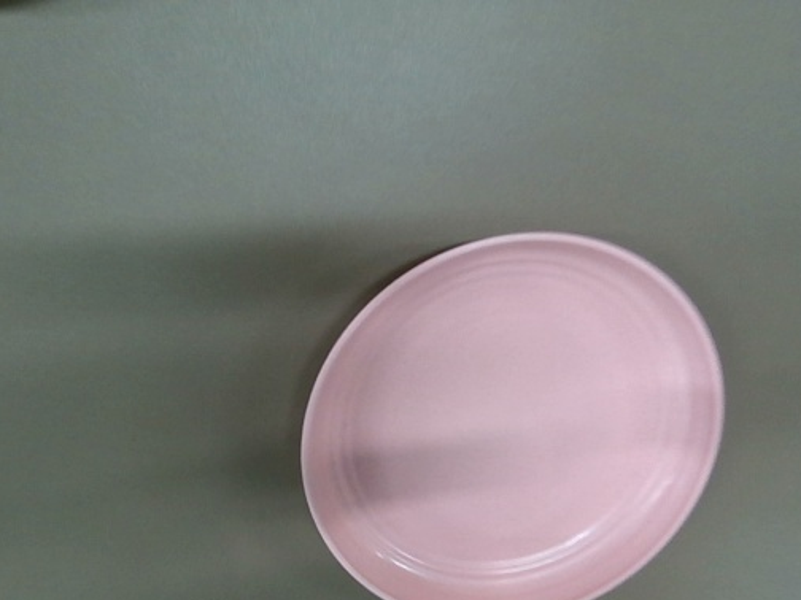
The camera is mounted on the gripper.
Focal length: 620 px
(1) Teleop here, how wide is the pink plate at pixel 512,429 so I can set the jaws, in cm?
Solution: Somewhere near 19.3 centimeters.
(2) How far away does the pink plate at pixel 512,429 sit from the point where this was shot, in cm?
Solution: Its depth is about 29.9 centimeters.
